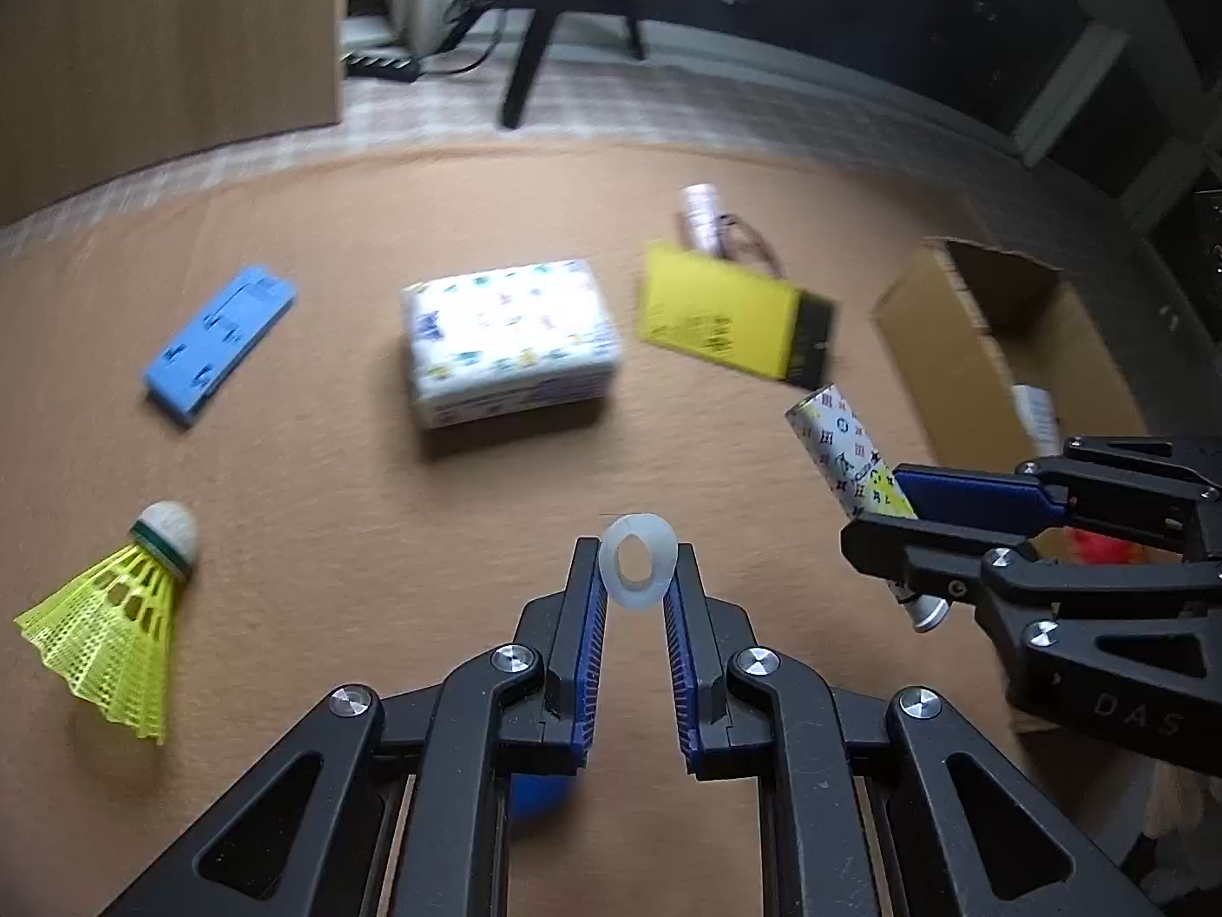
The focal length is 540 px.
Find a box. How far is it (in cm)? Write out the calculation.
Location: (517, 338)
Edges: (411, 358), (611, 320)
Apparent span = √((611 - 411)² + (358 - 320)²) = 204 px
Real span ≈ 7.5 cm
Depth = focal length × real span / apparent span = 540 × 7.5 / 204 = 19.9 cm
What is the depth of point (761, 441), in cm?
22.6
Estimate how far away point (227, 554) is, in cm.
14.5
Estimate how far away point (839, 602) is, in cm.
19.7
